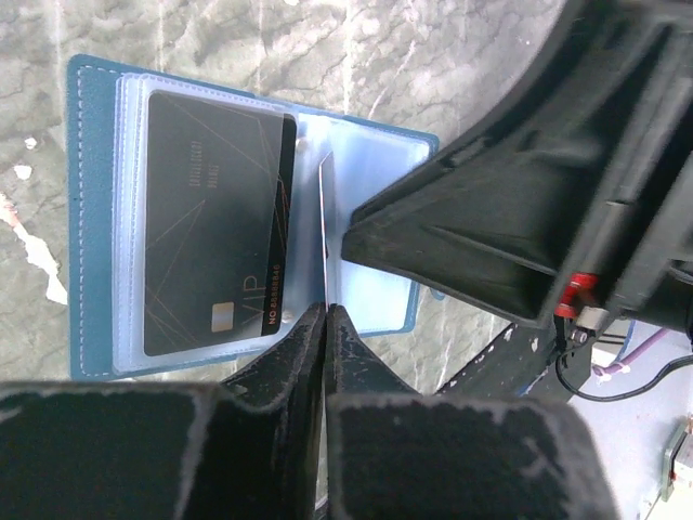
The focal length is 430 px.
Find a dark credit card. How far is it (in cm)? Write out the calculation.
Location: (220, 159)
Edge pixels: (215, 343), (222, 104)
Size in pixels = sqrt((222 - 215)**2 + (343 - 104)**2) = 239 px
Real size ~ 8.6 cm
Depth = focal length * real size / size in pixels = 430 * 8.6 / 239 = 15.5 cm
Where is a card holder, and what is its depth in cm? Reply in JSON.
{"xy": [198, 224], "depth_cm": 14.5}
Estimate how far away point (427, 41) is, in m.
0.204
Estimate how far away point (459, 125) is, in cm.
22.9
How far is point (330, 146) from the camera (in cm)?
18.0
